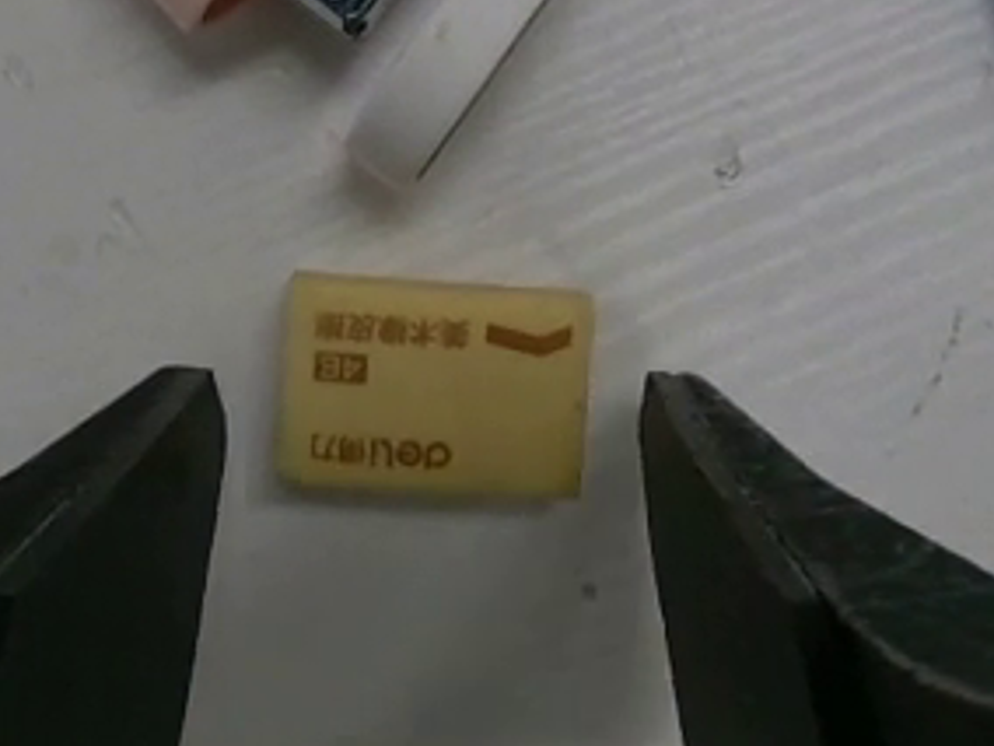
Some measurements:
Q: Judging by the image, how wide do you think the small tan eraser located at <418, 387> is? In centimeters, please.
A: about 2.2 cm
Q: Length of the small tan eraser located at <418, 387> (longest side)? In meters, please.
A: about 0.032 m
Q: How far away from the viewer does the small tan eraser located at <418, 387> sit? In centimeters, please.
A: about 14.4 cm
